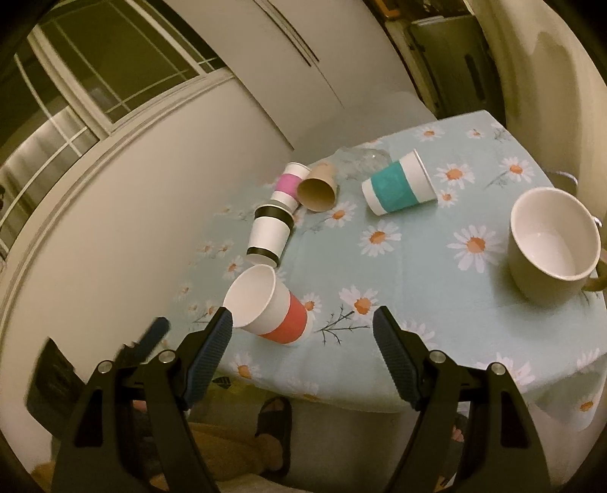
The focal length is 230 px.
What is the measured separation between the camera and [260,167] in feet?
4.509

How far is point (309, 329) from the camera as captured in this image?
27.5 cm

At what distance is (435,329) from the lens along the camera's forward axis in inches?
7.33

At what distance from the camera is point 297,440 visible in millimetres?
528

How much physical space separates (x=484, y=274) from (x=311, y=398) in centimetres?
23.3

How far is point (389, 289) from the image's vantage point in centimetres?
24.5

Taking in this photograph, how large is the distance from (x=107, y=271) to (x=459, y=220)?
0.950 metres

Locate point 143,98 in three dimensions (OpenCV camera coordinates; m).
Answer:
(-0.788, -0.769, 0.773)

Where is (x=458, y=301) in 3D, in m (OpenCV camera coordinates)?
(0.154, 0.048, 0.187)

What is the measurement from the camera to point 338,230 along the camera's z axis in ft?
1.175

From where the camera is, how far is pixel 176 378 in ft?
0.206

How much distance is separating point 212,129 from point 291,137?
67.4 centimetres

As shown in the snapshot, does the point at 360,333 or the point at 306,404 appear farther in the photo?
the point at 306,404

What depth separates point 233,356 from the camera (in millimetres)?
315

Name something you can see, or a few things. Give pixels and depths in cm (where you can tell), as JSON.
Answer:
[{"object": "daisy-print tablecloth", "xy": [417, 266], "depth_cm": 24.0}, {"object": "clear glass", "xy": [366, 159]}, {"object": "beige mug", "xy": [552, 245]}]

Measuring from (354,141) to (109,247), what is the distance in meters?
0.891

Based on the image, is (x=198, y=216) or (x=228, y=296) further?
(x=198, y=216)

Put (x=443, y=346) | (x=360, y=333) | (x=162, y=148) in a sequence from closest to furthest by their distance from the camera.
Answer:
(x=443, y=346), (x=360, y=333), (x=162, y=148)
